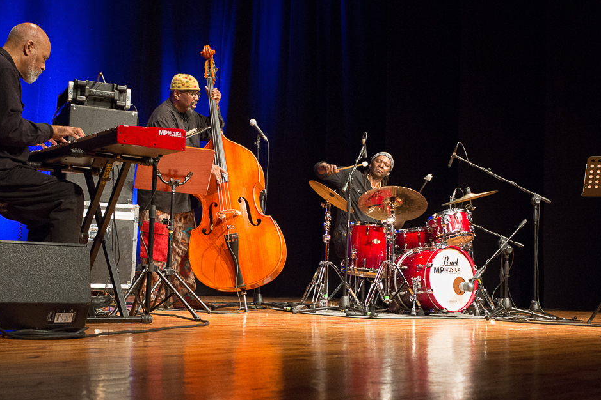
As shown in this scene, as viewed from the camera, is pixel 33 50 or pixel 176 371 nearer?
pixel 176 371

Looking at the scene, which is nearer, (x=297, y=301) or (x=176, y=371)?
(x=176, y=371)

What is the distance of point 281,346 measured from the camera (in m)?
2.21

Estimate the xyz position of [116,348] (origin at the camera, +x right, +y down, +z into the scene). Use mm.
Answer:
(-582, 471, 2016)

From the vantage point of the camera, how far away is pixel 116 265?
13.8 ft

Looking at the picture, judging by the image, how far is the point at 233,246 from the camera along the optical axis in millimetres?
4255

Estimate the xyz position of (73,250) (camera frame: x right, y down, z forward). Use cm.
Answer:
(-87, 19, 244)

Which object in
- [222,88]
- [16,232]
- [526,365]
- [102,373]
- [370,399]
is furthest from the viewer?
[222,88]

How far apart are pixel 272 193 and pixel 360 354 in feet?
13.7

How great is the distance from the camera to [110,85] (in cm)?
417

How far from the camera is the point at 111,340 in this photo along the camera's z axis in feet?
7.44

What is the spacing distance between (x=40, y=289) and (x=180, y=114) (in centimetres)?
258

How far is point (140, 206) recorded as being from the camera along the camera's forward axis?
4.59 m

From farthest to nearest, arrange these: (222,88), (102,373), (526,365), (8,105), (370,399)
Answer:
(222,88) → (8,105) → (526,365) → (102,373) → (370,399)

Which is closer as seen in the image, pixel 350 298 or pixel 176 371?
pixel 176 371

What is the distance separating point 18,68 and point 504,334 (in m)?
2.60

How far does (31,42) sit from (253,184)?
1.84 m

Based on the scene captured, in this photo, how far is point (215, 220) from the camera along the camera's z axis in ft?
14.2

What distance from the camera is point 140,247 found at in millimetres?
5276

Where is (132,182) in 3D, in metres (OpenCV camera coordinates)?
(-1.17, -0.12, 4.46)

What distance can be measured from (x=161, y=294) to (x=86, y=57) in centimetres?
213

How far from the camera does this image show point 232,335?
2.56 metres

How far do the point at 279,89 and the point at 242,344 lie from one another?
4.30 metres
